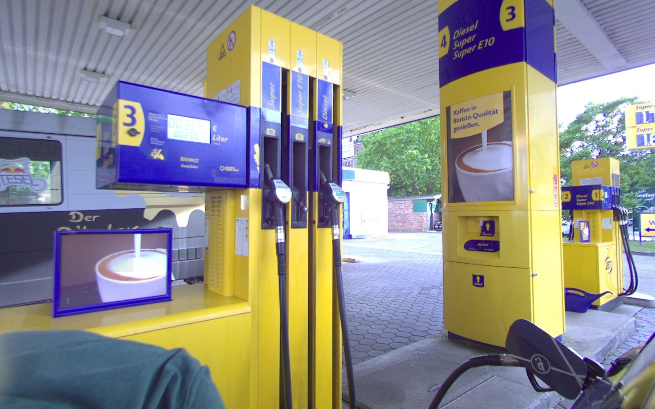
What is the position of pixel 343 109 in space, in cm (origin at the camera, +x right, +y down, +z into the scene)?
(9, -51, 201)

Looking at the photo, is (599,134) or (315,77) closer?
(315,77)

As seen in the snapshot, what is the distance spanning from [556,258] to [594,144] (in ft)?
71.7

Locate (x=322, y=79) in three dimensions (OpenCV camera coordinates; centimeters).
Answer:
(-2, -54, 162)

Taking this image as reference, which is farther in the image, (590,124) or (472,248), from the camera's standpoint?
(590,124)

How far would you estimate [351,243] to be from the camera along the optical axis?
1955cm

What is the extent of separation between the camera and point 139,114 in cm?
134

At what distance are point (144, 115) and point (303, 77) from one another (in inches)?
26.1

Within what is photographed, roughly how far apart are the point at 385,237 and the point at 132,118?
24202 mm

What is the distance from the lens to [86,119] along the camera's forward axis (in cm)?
459

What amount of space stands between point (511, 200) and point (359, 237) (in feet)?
67.8

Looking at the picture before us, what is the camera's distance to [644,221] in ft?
62.5

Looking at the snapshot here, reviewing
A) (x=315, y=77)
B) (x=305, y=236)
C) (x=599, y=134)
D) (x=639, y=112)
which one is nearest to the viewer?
(x=315, y=77)

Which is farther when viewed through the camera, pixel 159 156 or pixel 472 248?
pixel 472 248

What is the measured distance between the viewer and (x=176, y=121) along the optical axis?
122 cm

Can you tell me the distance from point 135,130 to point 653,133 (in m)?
21.9

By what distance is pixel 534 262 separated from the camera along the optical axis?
40.0ft

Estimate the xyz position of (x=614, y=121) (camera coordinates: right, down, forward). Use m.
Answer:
(18.22, -5.10, 23.35)

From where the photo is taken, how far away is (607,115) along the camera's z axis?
76.2ft

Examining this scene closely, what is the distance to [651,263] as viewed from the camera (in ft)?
42.4

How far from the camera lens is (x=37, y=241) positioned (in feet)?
13.4

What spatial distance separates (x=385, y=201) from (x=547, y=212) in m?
22.3

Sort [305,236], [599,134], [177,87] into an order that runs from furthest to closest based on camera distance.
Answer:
1. [599,134]
2. [305,236]
3. [177,87]
